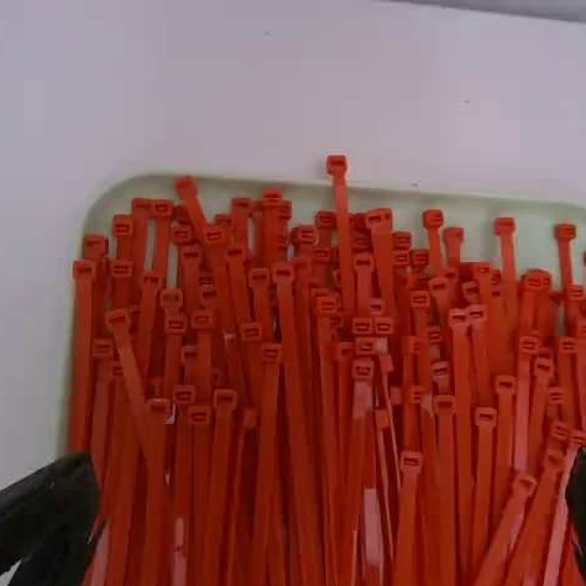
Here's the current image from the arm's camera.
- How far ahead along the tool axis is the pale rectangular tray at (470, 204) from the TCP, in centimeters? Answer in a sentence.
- Looking down the gripper's axis, the fingertips are behind the pale rectangular tray at (470, 204) by 17.0 centimeters.
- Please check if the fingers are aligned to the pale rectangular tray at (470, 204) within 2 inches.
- no
